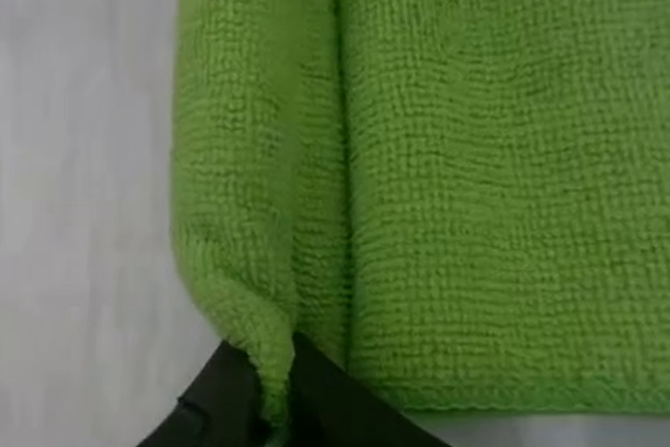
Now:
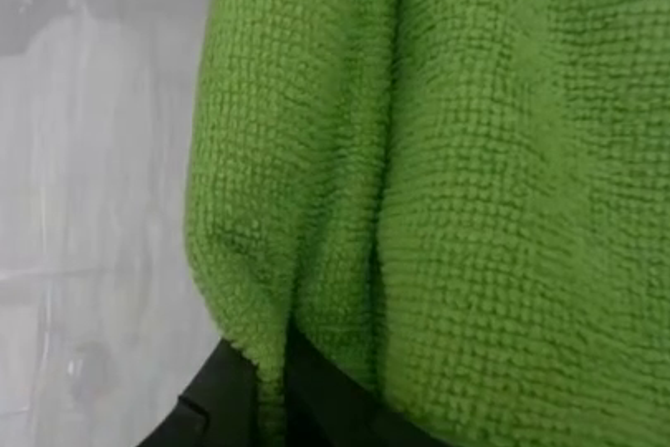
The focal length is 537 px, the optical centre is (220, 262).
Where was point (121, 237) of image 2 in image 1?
[109, 260]
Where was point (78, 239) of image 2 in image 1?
[55, 263]
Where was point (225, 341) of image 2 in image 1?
on the gripper
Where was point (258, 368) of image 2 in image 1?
on the gripper
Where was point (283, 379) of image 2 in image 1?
on the gripper
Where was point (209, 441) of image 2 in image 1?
on the gripper
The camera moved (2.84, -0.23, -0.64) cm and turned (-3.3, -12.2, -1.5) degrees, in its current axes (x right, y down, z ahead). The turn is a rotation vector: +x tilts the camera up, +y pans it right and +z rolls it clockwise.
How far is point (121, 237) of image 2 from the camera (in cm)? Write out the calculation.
Match in image 1: (109, 260)
Lens distortion: small
Without the rotation = (109, 260) rotated by (3.3, 12.2, 1.5) degrees = (225, 228)
Parallax in x = 225 - 121 = 104 px
Pixels from centre = 225 - 220 = 5 px
Depth = (focal length × move right - pixels from centre × move ahead) / parallax = (537 × 2.84 - 5 × (-0.64)) / 104 = (1525.08 - (-3.2)) / 104 = 1528.28 / 104 = 14.7 cm
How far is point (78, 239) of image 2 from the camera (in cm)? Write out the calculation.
Match in image 1: (55, 263)
Lens distortion: small
Without the rotation = (55, 263) rotated by (3.3, 12.2, 1.5) degrees = (174, 230)
Parallax in x = 174 - 78 = 96 px
Pixels from centre = 174 - 220 = -46 px
Depth = (focal length × move right - pixels from centre × move ahead) / parallax = (537 × 2.84 - (-46) × (-0.64)) / 96 = (1525.08 - 29.44) / 96 = 1495.64 / 96 = 15.6 cm
